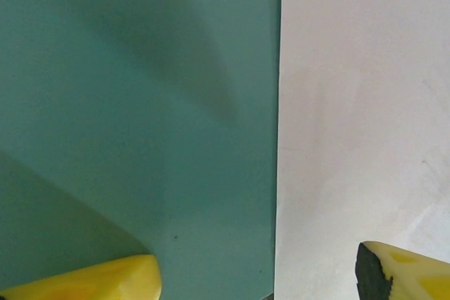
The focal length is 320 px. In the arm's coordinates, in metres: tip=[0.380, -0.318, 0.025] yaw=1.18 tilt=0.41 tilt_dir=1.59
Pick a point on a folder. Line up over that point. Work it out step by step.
Folder: at (132, 107)
Spot straight below the gripper: (246, 246)
Gap right in the image ~ -0.028 m
Gap up in the image ~ 0.046 m
Image right, in the arm's axes = (cos(yaw), sin(yaw)) = (cos(1.18), sin(1.18)) = (0.381, 0.925)
Image up, in the arm's axes = (-sin(yaw), cos(yaw)) = (-0.925, 0.381)
Move = gap right * image right + gap up * image up = -0.028 * (0.381, 0.925) + 0.046 * (-0.925, 0.381) = (-0.053, -0.008) m
Target = tip + move = (0.380, -0.318) + (-0.053, -0.008) = (0.327, -0.326) m
Distance to move = sqrt((-0.053)**2 + (-0.008)**2) = 0.054 m
Lined up before moving (within 0.02 m)? 0.054 >= 0.02, so no
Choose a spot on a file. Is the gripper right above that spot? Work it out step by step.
File: at (393, 107)
Spot straight below the gripper: (246, 246)
Gap right in the image ~ 0.052 m
Gap up in the image ~ 0.040 m
Image right, in the arm's axes = (cos(yaw), sin(yaw)) = (cos(1.18), sin(1.18)) = (0.381, 0.925)
Image up, in the arm's axes = (-sin(yaw), cos(yaw)) = (-0.925, 0.381)
Move = gap right * image right + gap up * image up = 0.052 * (0.381, 0.925) + 0.040 * (-0.925, 0.381) = (-0.017, 0.063) m
Target = tip + move = (0.380, -0.318) + (-0.017, 0.063) = (0.363, -0.255) m
Distance to move = sqrt((-0.017)**2 + 0.063**2) = 0.065 m
Lined up (within 0.02 m)? 0.065 >= 0.02, so no
